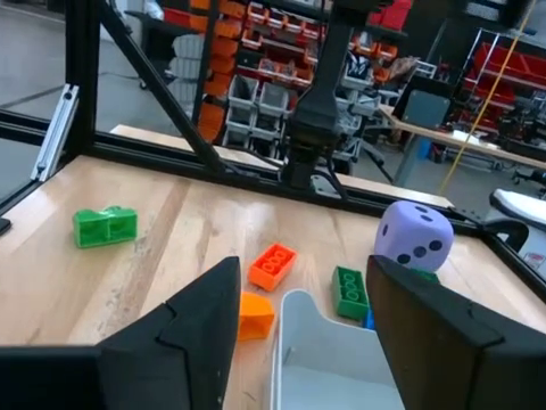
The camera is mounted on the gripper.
In the camera view, which way is the purple die from the green brick at (107, 227): left or right?
=> right
With the gripper camera view in mind, would the green brick at (107, 227) be wider than 2 cm?
=> Yep.
